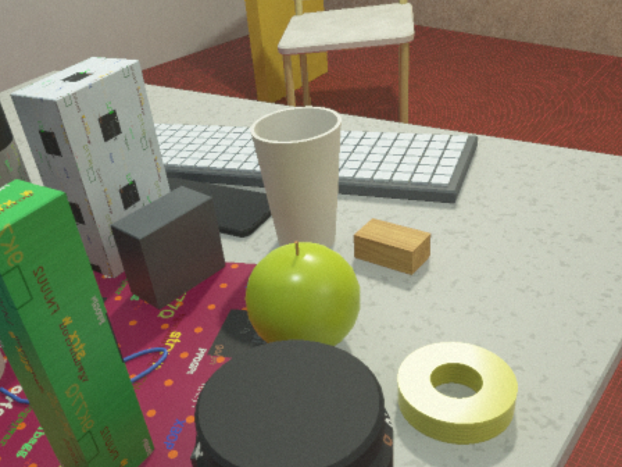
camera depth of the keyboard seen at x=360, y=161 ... 68.3 centimetres.
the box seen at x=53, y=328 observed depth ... 29.7 centimetres.
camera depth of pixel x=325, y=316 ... 41.4 centimetres.
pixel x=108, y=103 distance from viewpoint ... 51.9 centimetres.
